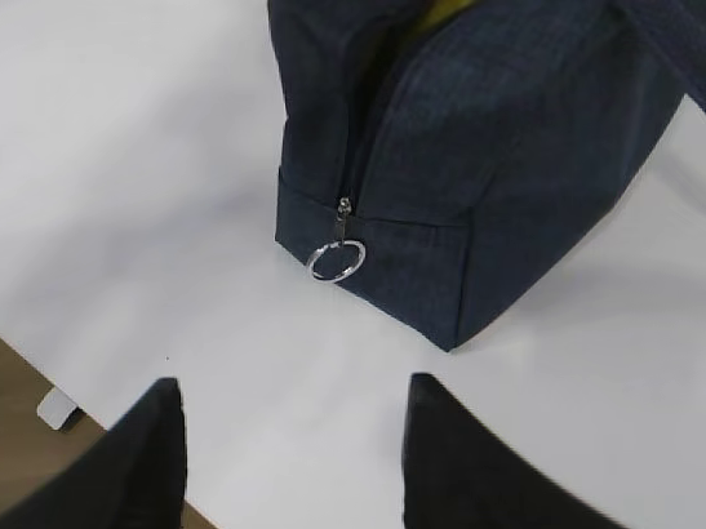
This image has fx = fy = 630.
Hey, is the bag at (452, 161) within 7 cm of your fingertips right now? Yes or no?
Answer:
no
